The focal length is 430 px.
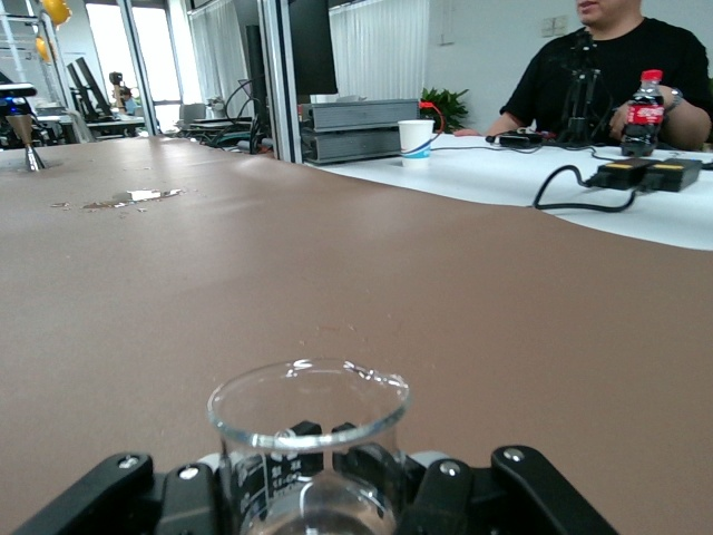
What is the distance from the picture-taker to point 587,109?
1016mm

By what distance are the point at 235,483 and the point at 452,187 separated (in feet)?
1.97

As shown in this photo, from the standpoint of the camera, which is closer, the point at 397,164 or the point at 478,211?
the point at 478,211

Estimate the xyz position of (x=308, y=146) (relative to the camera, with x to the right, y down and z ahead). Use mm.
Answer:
(-109, -262, 921)

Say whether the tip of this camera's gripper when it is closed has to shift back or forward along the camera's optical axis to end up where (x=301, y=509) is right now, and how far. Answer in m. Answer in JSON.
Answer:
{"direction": "back", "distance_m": 0.063}

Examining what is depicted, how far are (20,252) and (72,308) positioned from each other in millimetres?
189

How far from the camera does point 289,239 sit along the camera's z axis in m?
0.43

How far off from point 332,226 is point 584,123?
837 mm

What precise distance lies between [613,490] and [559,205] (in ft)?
1.33

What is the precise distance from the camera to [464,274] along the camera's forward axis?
0.33 metres

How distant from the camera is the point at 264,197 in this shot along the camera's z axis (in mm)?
603

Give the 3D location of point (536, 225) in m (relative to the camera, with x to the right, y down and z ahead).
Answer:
(0.177, -0.043, 0.429)

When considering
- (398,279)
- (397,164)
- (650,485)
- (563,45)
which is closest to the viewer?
(650,485)

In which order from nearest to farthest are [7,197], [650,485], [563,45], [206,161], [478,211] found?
[650,485], [478,211], [7,197], [206,161], [563,45]

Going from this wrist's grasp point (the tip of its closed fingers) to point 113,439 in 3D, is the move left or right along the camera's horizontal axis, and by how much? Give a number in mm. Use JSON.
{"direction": "left", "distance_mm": 95}

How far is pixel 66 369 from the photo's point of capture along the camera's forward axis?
234 mm

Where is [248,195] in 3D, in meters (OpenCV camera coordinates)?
(-0.157, -0.105, 0.615)

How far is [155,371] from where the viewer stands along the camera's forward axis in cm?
23.0

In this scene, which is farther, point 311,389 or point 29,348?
point 29,348

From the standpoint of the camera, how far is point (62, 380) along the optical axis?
0.737ft

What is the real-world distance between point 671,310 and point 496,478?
9.02 inches

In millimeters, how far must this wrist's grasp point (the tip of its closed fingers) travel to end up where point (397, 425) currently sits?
36

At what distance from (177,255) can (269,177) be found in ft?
1.20

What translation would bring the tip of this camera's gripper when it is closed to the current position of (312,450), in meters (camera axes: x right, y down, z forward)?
(0.000, -0.017, -0.064)

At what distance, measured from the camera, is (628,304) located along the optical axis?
0.27 meters

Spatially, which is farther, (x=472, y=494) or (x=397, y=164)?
(x=397, y=164)

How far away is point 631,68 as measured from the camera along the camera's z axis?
110.5cm
